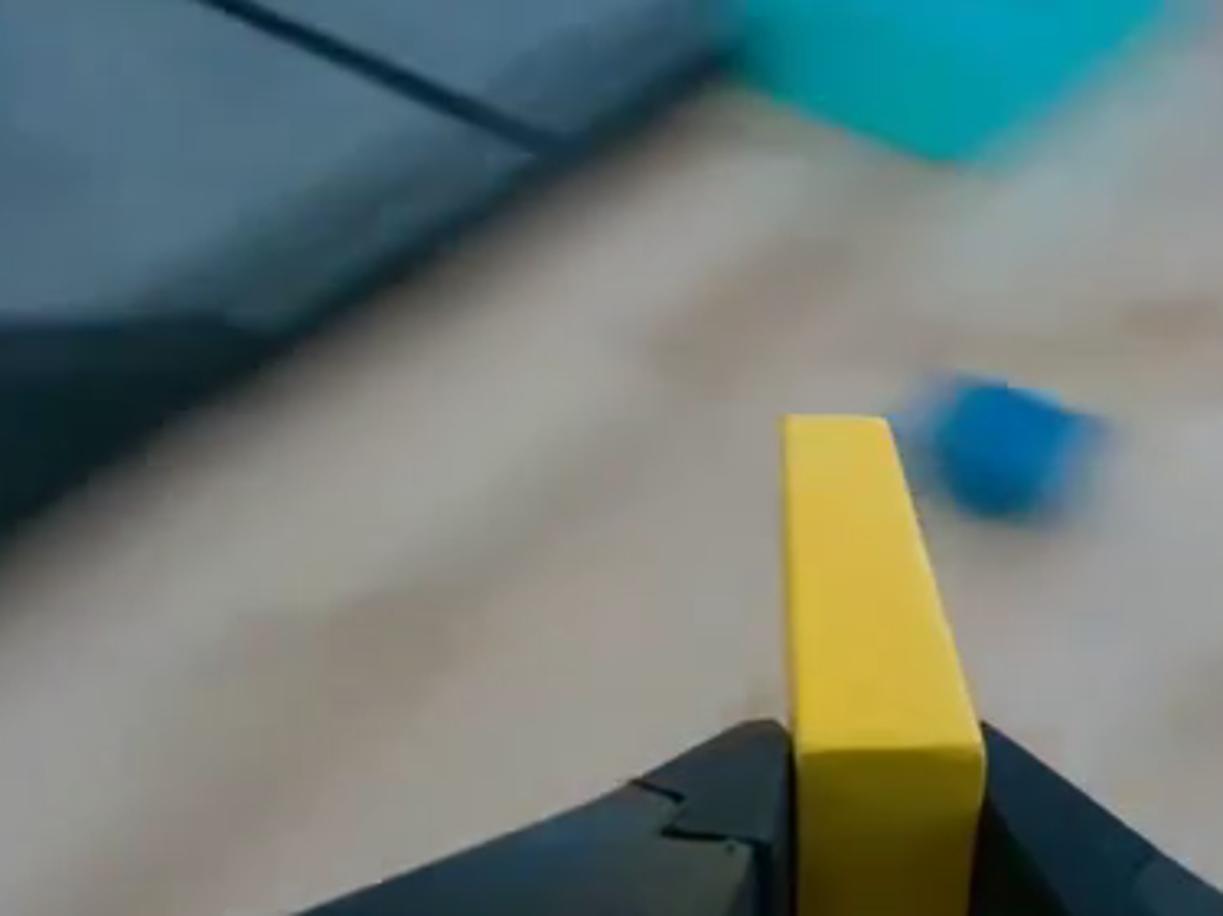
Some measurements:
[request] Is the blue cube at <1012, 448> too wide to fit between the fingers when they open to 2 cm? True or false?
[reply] True
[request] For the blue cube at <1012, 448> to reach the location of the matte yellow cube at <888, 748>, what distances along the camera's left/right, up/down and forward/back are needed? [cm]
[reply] Left by 5.7 cm, down by 5.1 cm, back by 19.6 cm
